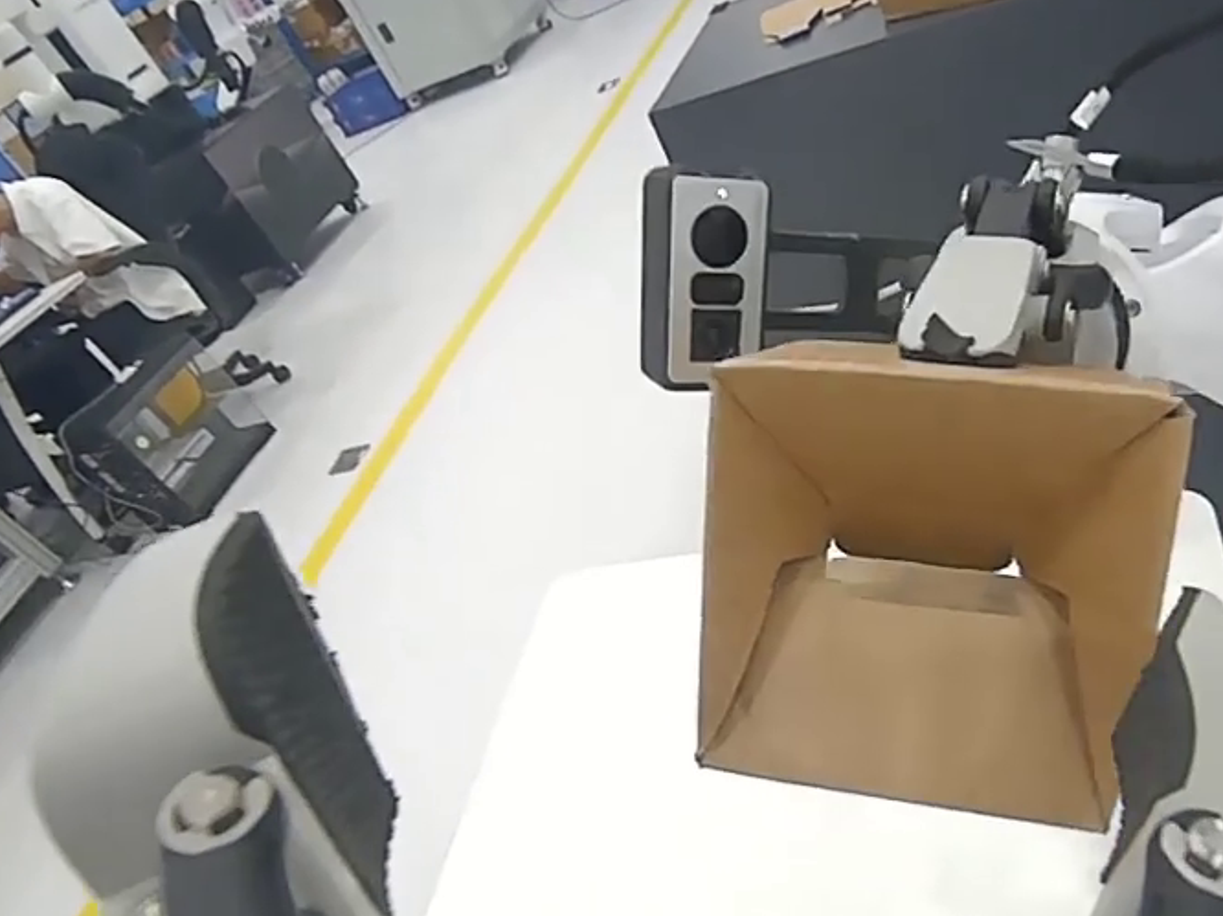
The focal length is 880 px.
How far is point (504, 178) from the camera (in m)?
3.848
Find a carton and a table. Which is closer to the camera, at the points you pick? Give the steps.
Carton: at (931, 606), depth: about 17.8 cm
Table: at (542, 753), depth: about 73.7 cm
Depths: 17.8 < 73.7
Answer: carton
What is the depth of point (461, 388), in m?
2.680
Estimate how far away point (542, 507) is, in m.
2.115
